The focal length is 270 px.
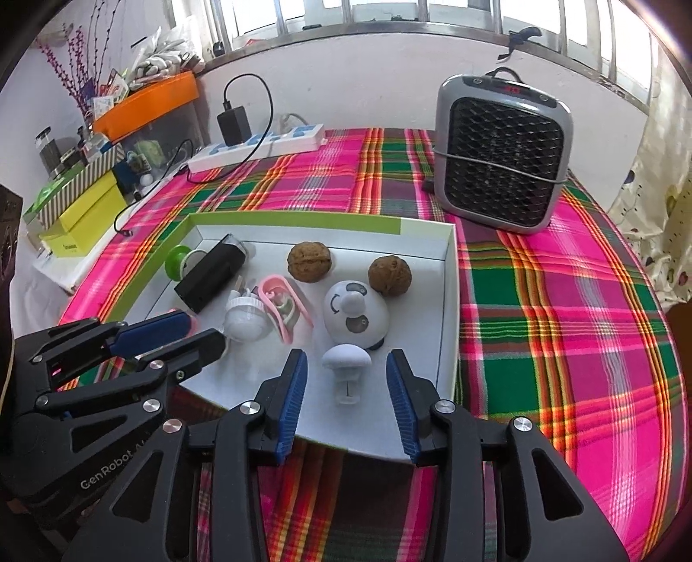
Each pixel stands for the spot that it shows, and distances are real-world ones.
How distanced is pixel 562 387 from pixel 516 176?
0.157m

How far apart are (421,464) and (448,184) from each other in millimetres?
205

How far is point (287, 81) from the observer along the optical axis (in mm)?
412

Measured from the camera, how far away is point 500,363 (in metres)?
0.138

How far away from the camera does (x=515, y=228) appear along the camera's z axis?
19.6 cm

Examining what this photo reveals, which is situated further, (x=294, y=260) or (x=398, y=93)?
(x=398, y=93)

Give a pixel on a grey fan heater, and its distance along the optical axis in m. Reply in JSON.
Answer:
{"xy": [504, 158], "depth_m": 0.159}

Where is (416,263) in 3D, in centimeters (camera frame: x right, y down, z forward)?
(5.3, -2.0, 19.1)

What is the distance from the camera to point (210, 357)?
12.9cm

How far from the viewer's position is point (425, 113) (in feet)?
1.342

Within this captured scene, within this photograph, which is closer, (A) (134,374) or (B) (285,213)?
(A) (134,374)

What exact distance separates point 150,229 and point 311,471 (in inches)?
14.18

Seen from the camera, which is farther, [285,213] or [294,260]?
[285,213]

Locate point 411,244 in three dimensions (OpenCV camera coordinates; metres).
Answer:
(0.049, -0.033, 0.187)

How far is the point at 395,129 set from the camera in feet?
1.348

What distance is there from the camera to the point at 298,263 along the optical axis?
0.580ft

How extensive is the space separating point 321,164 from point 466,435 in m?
0.339

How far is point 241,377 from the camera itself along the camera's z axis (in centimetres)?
15.1
